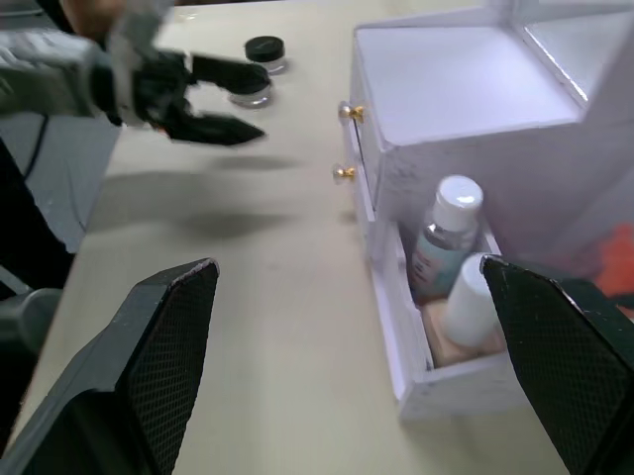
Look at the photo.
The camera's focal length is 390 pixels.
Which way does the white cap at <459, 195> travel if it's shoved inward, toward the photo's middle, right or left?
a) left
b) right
a
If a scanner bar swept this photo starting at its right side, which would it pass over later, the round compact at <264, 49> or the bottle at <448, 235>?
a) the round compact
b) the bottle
a
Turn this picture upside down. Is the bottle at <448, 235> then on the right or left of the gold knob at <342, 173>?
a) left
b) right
a
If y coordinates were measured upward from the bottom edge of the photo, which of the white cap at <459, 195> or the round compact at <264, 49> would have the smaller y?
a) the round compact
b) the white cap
b
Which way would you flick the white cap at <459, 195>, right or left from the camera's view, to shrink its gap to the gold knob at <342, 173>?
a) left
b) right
a
